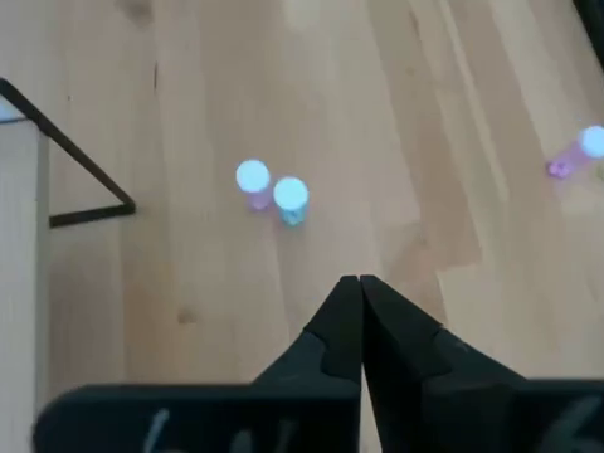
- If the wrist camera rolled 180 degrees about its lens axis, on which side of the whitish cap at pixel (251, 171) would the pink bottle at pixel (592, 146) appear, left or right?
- Left.
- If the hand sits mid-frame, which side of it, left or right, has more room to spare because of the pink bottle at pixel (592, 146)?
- Left.
